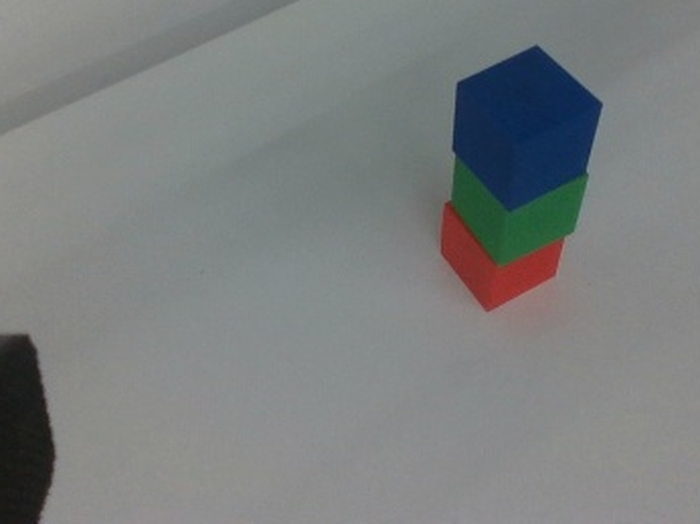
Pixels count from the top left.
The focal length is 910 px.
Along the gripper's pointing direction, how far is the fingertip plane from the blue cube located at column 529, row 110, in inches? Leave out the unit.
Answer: 11.8
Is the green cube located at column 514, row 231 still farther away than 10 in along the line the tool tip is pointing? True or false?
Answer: True
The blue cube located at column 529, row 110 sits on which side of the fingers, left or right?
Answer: right
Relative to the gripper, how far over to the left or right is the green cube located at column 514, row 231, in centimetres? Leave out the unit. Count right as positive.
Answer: 7.3
